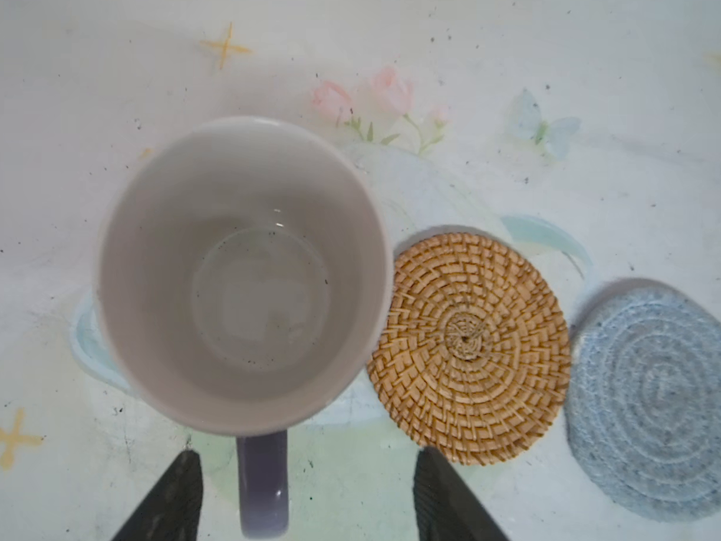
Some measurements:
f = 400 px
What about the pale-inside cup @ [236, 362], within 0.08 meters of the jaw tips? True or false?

False

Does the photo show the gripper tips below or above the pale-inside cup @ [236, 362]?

Below

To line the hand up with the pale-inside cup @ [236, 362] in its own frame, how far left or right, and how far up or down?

Left 0.034 meters, then down 0.046 meters

